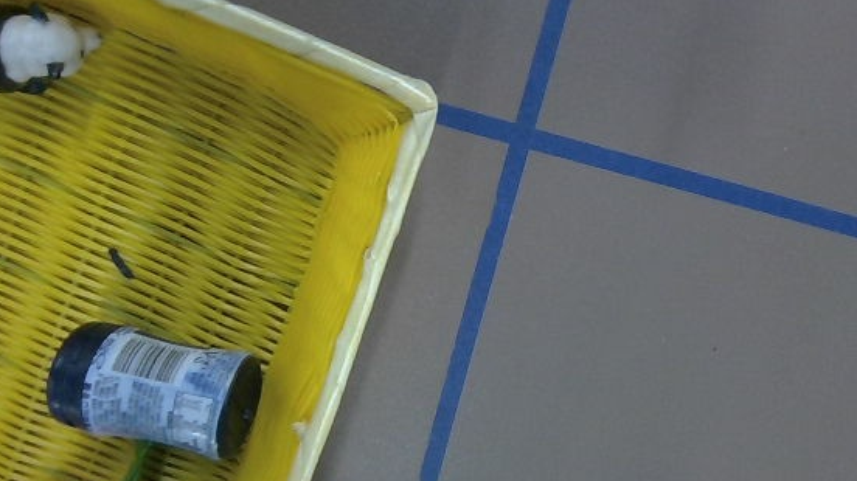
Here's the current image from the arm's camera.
Could you tell me the width of the small bottle? In cm, please. -> 4.3 cm
What is the Euclidean distance between the small bottle located at [118, 380] and the yellow tray located at [225, 148]? In cm, please. -> 11.5 cm
